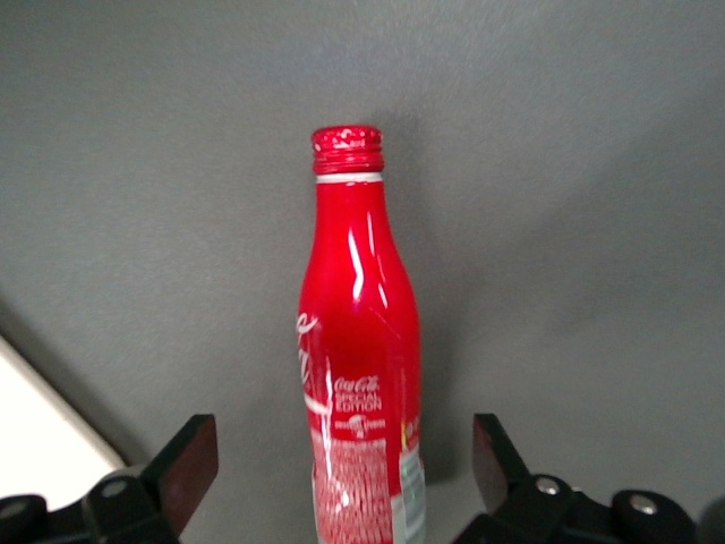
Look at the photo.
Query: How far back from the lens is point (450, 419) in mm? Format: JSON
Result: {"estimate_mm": 211}
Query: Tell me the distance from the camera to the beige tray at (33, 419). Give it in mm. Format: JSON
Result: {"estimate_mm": 211}
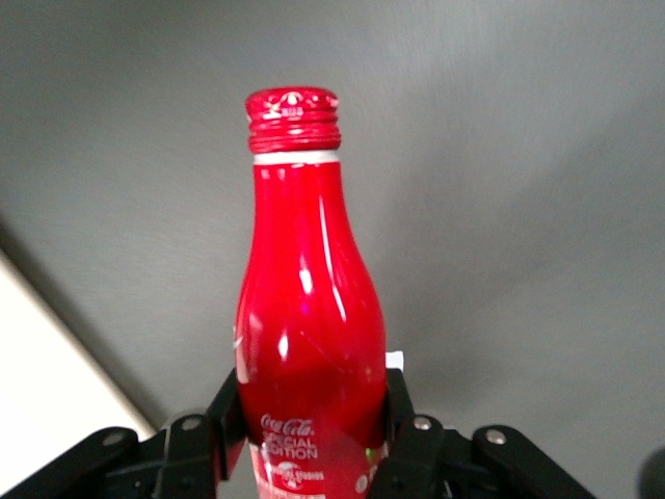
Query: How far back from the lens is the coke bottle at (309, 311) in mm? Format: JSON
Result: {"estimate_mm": 106}
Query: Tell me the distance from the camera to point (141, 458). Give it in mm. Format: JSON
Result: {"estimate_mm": 98}
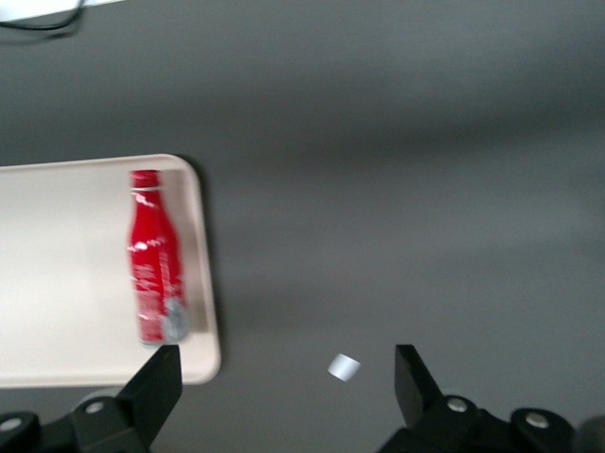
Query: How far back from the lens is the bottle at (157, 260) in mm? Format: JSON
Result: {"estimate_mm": 364}
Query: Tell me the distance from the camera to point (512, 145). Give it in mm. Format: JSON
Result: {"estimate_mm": 371}
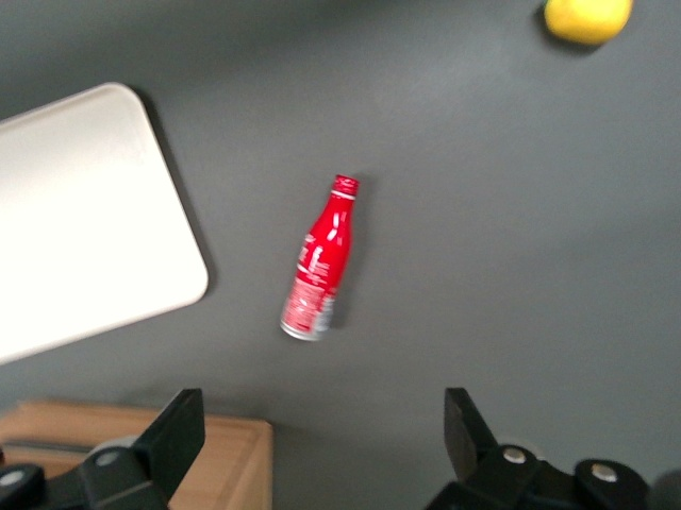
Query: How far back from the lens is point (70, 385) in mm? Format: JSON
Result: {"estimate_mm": 522}
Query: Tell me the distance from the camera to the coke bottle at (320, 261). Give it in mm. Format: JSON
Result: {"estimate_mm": 430}
